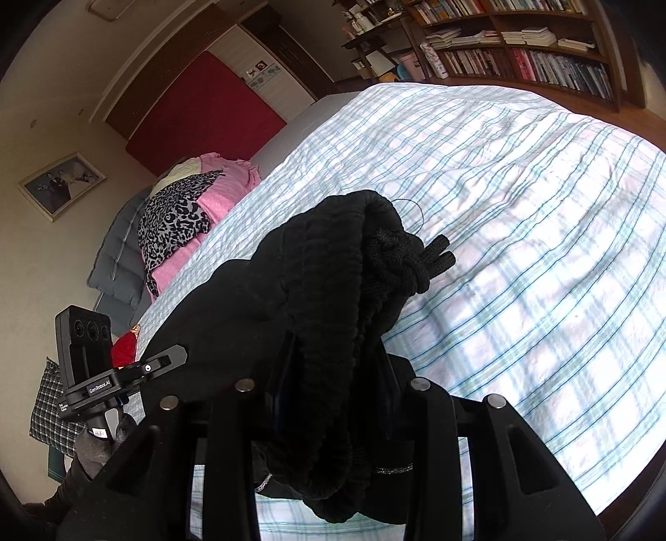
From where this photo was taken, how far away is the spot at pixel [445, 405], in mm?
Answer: 66 mm
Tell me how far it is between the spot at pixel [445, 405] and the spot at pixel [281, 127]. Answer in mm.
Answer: 3695 mm
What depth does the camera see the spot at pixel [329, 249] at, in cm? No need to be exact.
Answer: 11 cm
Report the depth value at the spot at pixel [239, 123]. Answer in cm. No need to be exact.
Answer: 290 cm
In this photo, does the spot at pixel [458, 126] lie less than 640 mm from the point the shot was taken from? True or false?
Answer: True
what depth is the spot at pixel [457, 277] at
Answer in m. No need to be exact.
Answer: 0.18 m
